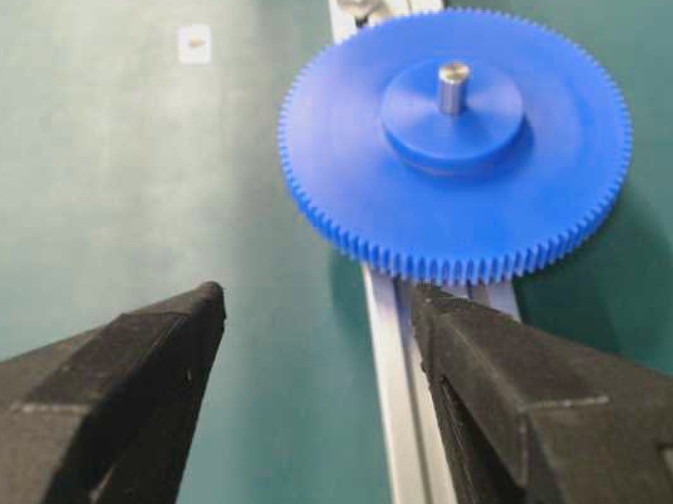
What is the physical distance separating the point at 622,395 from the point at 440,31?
31.1cm

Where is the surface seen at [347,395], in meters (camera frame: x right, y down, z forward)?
(0.004, 0.059, 0.336)

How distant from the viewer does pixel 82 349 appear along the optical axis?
0.351 feet

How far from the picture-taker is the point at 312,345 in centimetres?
35.1

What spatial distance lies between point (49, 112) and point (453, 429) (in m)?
0.377

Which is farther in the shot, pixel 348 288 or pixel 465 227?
pixel 348 288

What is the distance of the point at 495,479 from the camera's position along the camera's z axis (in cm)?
12.0

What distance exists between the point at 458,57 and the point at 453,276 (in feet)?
0.365

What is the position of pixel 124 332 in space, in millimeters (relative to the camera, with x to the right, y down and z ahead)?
(-30, 12, 116)

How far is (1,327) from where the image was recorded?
0.367m

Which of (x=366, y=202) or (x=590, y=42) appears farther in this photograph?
(x=590, y=42)

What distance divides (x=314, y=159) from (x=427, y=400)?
0.109 meters

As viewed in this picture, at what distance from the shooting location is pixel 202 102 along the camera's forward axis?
442mm

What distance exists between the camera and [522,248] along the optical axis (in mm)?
311

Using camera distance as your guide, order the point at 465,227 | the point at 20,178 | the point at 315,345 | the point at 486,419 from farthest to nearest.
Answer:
the point at 20,178
the point at 315,345
the point at 465,227
the point at 486,419

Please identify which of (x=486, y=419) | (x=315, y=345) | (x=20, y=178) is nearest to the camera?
(x=486, y=419)

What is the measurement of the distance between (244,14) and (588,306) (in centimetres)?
26.4

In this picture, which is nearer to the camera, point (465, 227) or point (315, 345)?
point (465, 227)

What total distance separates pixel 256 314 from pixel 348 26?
16.5cm

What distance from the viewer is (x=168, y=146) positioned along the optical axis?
16.76 inches

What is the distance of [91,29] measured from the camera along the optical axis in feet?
1.589

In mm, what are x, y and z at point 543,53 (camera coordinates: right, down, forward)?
(91, -88, 366)

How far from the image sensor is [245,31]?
1.550 ft
